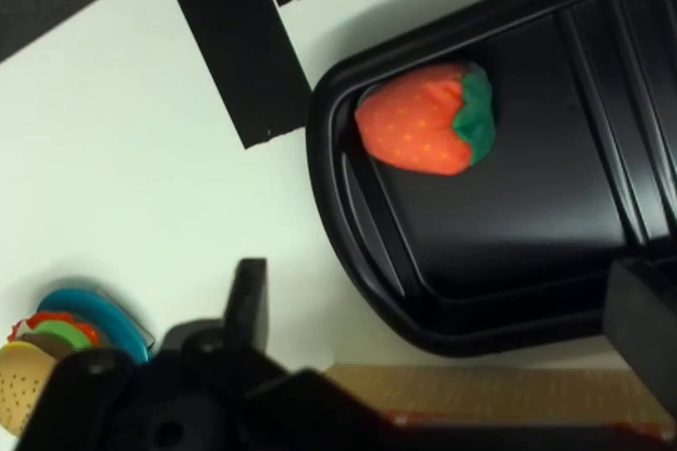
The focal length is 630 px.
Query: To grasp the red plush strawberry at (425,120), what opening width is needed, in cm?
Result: roughly 5.6 cm
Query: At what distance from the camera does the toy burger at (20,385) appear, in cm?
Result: Looks like 38.2 cm.
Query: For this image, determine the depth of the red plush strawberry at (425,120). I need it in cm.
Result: Close to 24.7 cm.
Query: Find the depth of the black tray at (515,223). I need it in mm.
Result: That's 299 mm.
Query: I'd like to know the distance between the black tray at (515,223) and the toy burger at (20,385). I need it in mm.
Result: That's roughly 304 mm.
